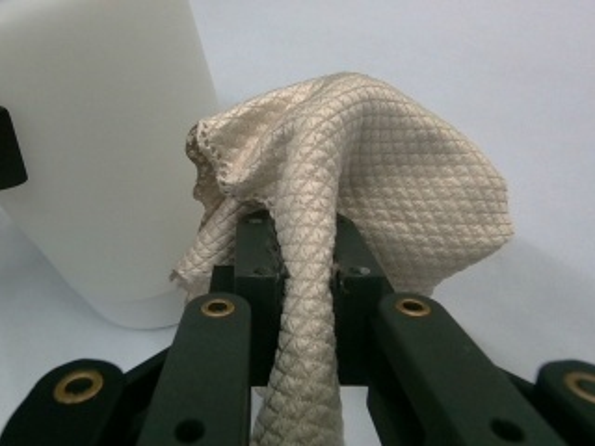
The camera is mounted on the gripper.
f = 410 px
Query: How far away from the viewer does the surface at (6, 277) sit in cm? Reply in plain English.
Result: Looking through the camera, the surface at (6, 277) is about 19.7 centimeters away.
Query: nearer the camera? the surface at (419, 266) or the surface at (341, 259)
Reply in plain English.
Result: In the comparison between the surface at (419, 266) and the surface at (341, 259), the closer to the camera is the surface at (341, 259).
Query: How far does the surface at (82, 80) lie from the point of view of this shot in cm? Reply in plain English.
Result: The surface at (82, 80) is at a depth of 10.3 centimeters.
Query: Let me know the depth of the surface at (341, 51). Use cm. Reply in plain English.
Result: Relative to the camera, the surface at (341, 51) sits at a depth of 29.6 centimeters.
Query: Compare the surface at (251, 296) with the surface at (244, 151): which one is closer to the camera? Reply in plain English.
Result: Weighing the surface at (251, 296) against the surface at (244, 151) for camera distance, the nearer is the surface at (251, 296).
Query: Please give distance of the surface at (419, 266) from the surface at (244, 151). Use cm. Reply in plain English.
Result: distance from the surface at (419, 266) to the surface at (244, 151) is roughly 5.4 centimeters
Query: How far off is the surface at (341, 51) from the surface at (251, 296) in cm? Reply in plain English.
Result: As the crow flies, the surface at (251, 296) to the surface at (341, 51) is 26.3 centimeters.
Query: Say how far the surface at (82, 80) is from the surface at (341, 259). Use cm. Reply in plain English.
Result: A straight line from the surface at (82, 80) to the surface at (341, 259) would be 8.3 centimeters long.
